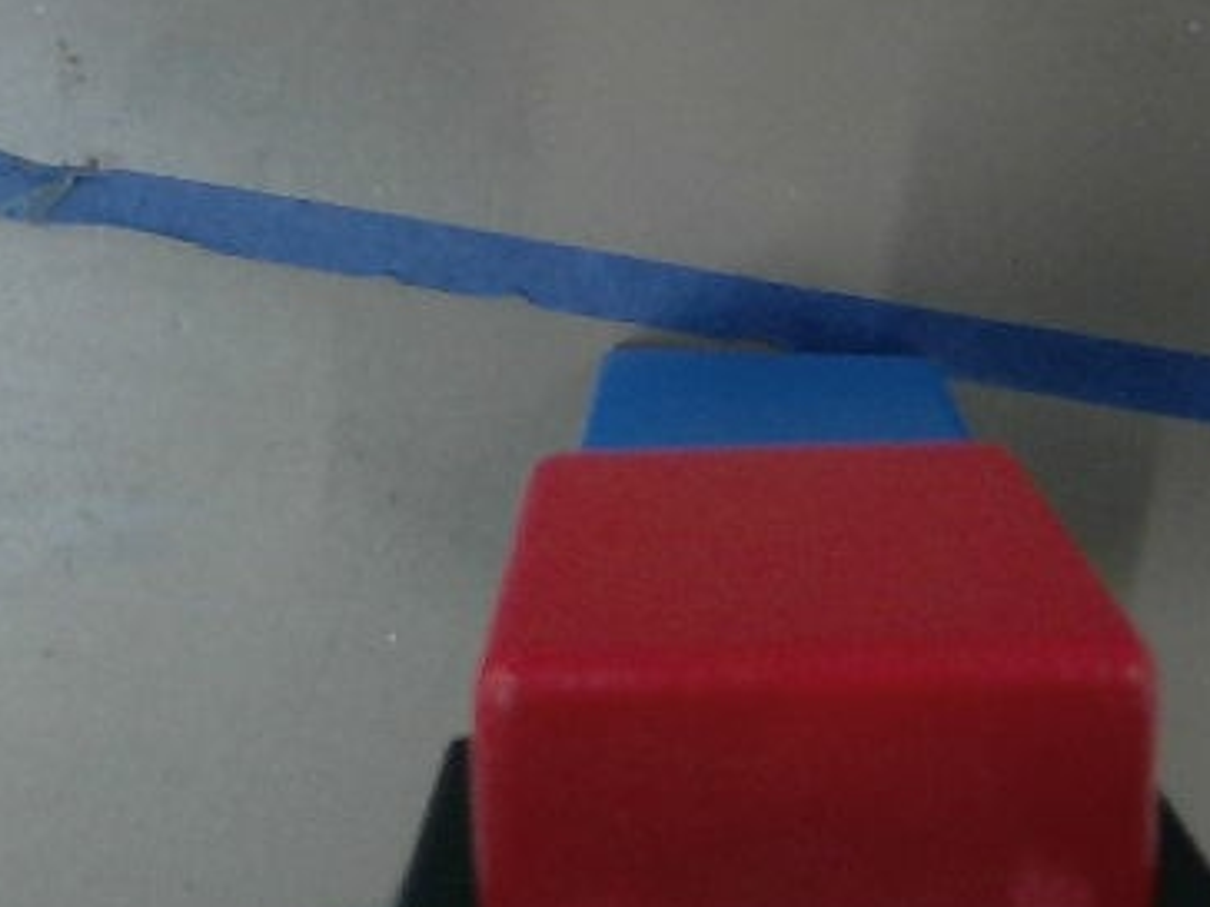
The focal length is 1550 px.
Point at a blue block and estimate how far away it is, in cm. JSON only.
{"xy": [656, 393], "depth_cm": 20.1}
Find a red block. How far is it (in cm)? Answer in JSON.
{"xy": [812, 789], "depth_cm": 12.1}
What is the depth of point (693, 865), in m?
0.122
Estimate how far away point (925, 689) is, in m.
0.120
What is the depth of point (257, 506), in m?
0.230
